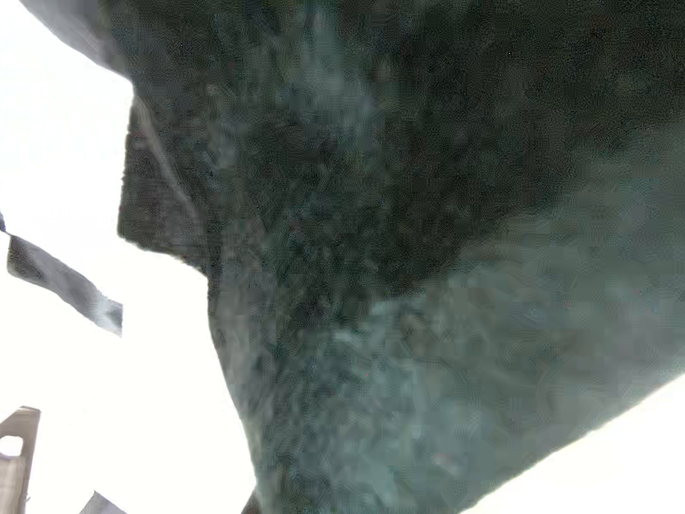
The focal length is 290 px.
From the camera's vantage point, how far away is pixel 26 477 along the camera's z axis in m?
0.149

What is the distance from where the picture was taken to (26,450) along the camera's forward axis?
0.157m

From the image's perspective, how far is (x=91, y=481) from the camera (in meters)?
0.529

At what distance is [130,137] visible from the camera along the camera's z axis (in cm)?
14.3

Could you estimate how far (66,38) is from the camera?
12.3 cm
